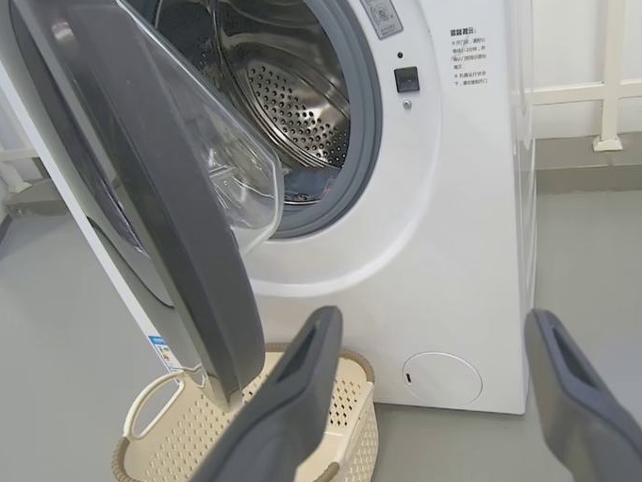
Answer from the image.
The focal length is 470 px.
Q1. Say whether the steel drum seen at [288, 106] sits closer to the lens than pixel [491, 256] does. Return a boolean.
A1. False

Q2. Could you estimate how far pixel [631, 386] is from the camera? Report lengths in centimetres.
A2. 53.6 centimetres, roughly.

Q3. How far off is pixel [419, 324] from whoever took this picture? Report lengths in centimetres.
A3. I'd estimate 51.8 centimetres.

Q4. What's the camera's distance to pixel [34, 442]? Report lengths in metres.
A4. That's 0.794 metres.

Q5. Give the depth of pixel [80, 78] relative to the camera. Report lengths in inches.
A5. Roughly 7.3 inches.

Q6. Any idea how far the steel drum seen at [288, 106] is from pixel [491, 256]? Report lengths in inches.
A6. 17.3 inches or so.

